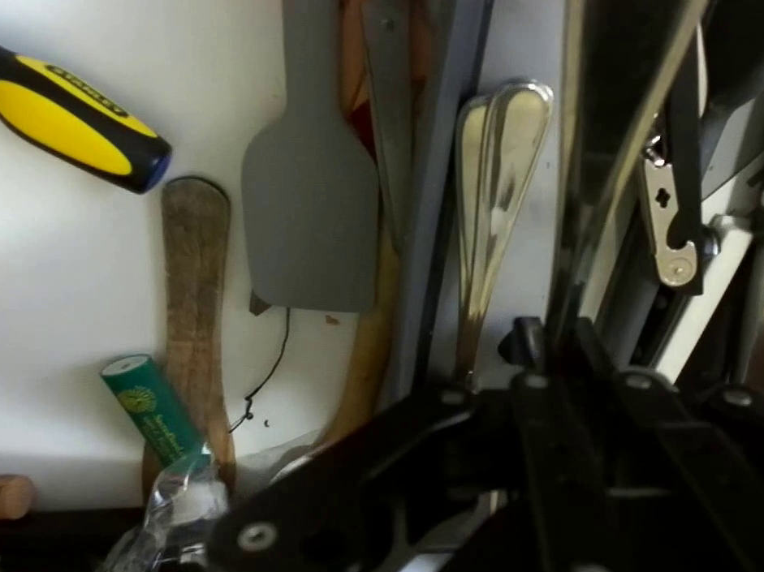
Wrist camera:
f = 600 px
Query: Suppose I mirror this picture across its vertical axis. Would the green tube then appear on the right or left?
Result: Right.
Query: Measured horizontally, which side edge of the photo is a longer distance from the green tube: left or right?
Result: Right.
